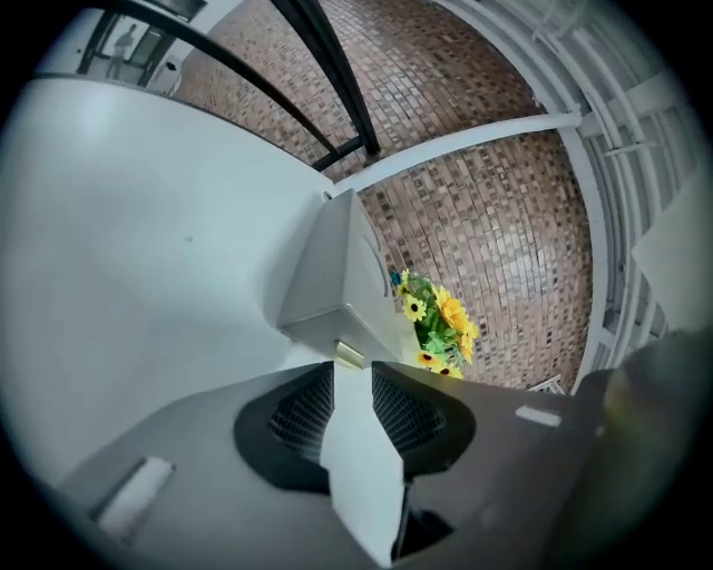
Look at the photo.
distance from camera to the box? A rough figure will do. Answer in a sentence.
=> That's 0.13 m.
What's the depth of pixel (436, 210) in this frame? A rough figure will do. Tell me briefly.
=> 0.93 m, roughly.
